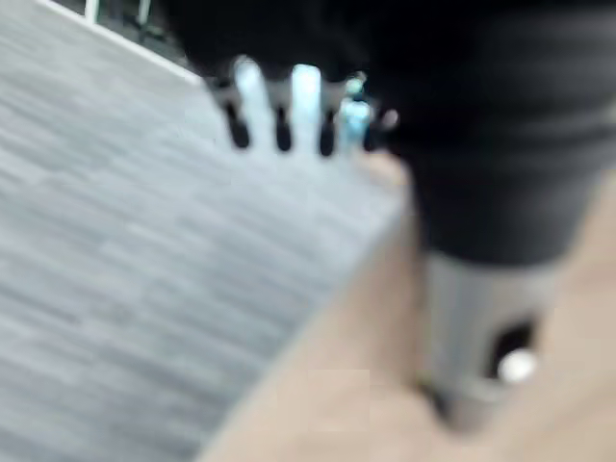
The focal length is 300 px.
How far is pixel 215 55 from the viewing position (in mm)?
93

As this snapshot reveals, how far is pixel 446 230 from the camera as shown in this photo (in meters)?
0.109

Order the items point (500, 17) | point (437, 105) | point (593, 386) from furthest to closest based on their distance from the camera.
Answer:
point (593, 386) > point (437, 105) > point (500, 17)

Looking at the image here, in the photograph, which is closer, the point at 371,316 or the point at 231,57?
the point at 231,57

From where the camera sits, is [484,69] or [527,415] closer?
[484,69]

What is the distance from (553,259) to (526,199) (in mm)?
29

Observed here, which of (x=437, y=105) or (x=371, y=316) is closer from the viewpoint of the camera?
(x=437, y=105)

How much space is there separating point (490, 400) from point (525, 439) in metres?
0.038

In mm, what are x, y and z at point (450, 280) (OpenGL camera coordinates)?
(53, -12, -117)

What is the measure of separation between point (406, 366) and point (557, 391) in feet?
0.250

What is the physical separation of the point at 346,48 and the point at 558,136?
0.187ft

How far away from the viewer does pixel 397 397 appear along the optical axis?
15.8 centimetres

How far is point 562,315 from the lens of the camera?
15.3 centimetres

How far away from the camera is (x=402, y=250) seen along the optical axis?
0.159 meters

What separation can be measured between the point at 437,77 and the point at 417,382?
5.48 inches

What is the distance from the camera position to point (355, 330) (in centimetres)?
16.1

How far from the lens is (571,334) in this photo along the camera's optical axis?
0.500ft

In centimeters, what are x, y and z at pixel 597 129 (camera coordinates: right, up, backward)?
(7.5, 3.1, -7.9)

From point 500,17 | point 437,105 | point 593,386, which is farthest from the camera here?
point 593,386

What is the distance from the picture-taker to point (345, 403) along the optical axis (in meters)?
0.160

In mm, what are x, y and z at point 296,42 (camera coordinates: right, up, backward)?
(-5, 56, -83)

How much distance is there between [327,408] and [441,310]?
82 mm

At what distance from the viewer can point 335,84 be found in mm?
107
